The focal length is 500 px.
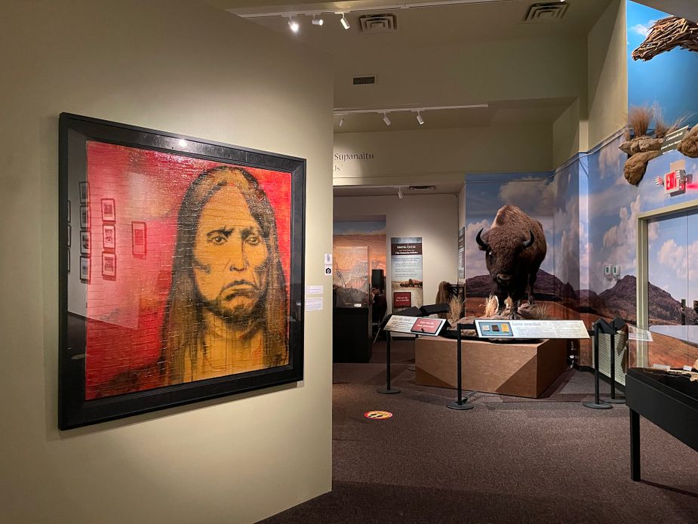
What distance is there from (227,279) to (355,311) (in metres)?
6.07

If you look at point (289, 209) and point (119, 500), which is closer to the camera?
point (119, 500)

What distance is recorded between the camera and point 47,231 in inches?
87.4

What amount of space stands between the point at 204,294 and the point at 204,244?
28cm

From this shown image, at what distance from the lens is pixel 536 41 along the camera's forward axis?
7492mm

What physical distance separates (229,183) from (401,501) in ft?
7.60

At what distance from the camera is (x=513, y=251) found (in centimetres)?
866

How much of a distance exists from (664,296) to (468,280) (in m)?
4.22

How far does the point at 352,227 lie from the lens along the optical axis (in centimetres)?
1215

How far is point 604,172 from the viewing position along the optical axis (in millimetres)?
6910

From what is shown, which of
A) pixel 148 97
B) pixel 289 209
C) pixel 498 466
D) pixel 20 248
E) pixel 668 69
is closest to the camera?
pixel 20 248

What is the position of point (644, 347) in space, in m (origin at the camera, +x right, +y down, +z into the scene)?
(2.12, 0.62, 3.61)

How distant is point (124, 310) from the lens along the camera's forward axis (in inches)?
95.7

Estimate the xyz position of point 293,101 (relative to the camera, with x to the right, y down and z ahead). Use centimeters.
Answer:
(-35, -103, 323)

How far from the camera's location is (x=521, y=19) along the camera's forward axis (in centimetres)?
685

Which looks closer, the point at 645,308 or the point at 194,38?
the point at 194,38

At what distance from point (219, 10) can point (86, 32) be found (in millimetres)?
774

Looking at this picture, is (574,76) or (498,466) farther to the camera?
(574,76)

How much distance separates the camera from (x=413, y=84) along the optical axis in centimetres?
787

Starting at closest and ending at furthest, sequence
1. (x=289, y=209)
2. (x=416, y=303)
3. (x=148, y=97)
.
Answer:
(x=148, y=97)
(x=289, y=209)
(x=416, y=303)

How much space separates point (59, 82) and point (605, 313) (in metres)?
6.90

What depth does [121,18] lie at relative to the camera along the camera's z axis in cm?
245

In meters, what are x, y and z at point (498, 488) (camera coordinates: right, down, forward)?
(1.05, 1.59, 3.54)
